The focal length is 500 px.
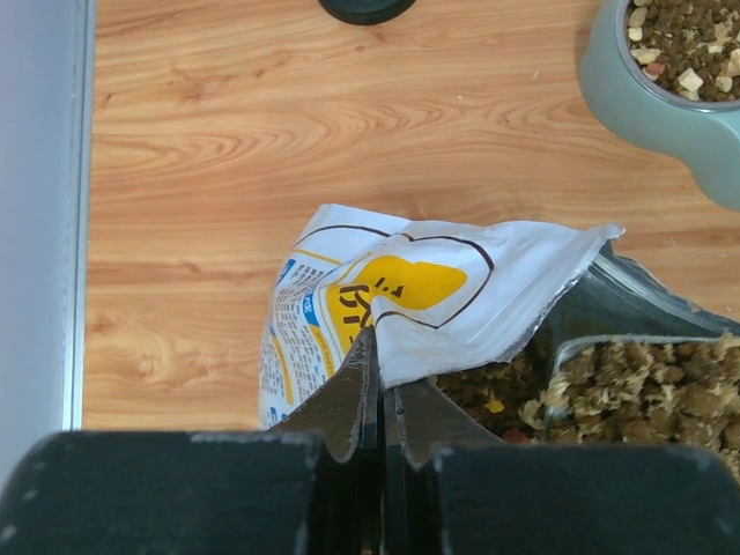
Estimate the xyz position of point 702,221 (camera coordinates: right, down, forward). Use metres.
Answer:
(0.258, -0.044, 0.378)

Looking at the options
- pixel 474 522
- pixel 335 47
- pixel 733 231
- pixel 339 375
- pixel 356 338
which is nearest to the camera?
pixel 474 522

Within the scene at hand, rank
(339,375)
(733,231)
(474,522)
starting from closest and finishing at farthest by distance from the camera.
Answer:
(474,522) < (339,375) < (733,231)

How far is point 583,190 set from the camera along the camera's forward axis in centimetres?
39.9

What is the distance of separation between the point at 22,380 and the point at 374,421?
51.0 cm

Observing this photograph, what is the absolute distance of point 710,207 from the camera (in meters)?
0.378

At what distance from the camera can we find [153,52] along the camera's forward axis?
1.618 feet

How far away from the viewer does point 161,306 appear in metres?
0.467

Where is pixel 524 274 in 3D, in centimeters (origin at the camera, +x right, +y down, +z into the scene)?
(3.9, -0.1, 12.5)

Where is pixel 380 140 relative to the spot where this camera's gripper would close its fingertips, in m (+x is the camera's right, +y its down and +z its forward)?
(0.006, -0.138, 0.288)

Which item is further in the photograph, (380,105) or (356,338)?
(380,105)

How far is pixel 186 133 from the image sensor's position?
477 millimetres

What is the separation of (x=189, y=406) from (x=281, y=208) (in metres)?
0.196

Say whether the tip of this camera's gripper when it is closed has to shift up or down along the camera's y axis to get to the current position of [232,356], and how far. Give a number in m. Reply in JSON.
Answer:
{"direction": "down", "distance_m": 0.052}

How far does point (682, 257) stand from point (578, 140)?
0.123 meters

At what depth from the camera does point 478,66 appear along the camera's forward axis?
42.6 centimetres

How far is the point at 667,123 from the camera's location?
1.166 ft

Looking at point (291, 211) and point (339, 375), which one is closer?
point (339, 375)

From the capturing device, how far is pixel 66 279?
494 mm

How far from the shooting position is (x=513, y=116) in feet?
1.363

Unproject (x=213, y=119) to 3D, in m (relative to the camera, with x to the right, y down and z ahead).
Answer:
(-0.147, -0.148, 0.473)

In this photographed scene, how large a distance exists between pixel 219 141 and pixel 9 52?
0.213 m

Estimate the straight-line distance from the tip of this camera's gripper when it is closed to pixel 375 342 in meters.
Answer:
0.019

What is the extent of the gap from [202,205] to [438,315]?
0.388 meters

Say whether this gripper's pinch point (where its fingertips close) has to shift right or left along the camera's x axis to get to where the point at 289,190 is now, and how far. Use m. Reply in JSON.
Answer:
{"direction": "left", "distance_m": 0.075}

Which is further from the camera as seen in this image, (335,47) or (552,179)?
(335,47)

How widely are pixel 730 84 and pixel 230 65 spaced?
0.414 m
